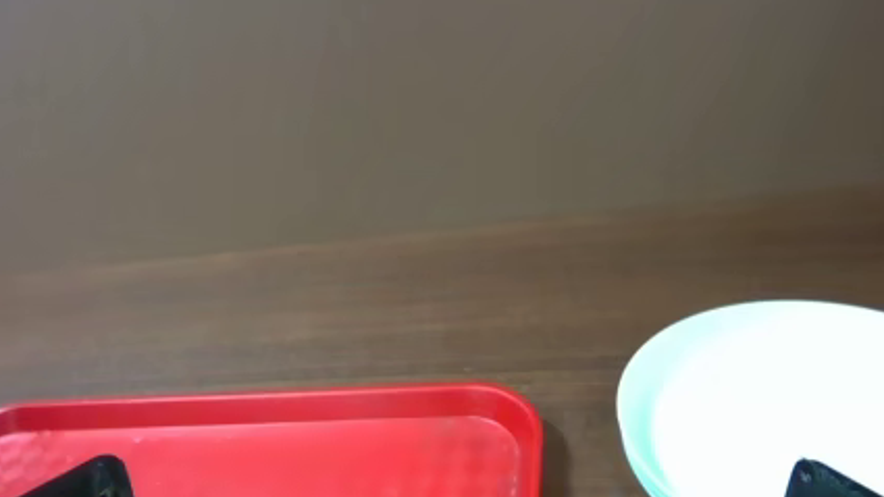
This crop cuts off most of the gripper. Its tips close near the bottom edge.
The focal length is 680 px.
How far does the TCP still need to travel forward to reach the level of the round white shallow plate at 781,381, in millimetres? Format: JSON
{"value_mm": 227}
Find the left/right offset of the round white shallow plate at 781,381 relative to the tips of the gripper. In millimetres, please. Format: JSON Use signs: + is right.
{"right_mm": 172}
